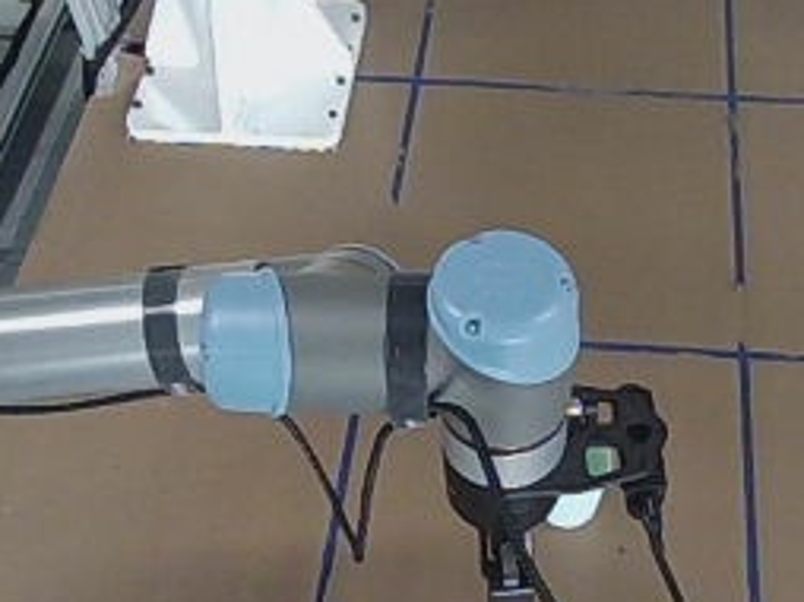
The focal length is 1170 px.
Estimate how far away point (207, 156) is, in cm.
140.6
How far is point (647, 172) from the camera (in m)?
1.40
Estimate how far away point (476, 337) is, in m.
0.57
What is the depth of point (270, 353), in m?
0.59
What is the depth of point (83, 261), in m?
1.31
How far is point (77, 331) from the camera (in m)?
0.71
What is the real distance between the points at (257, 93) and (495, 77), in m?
0.30
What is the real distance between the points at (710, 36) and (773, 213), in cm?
31.7
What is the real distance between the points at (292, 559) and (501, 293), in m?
0.61
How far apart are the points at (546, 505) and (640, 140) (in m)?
0.80
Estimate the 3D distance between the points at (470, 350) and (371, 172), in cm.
86.6
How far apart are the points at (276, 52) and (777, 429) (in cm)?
74.6
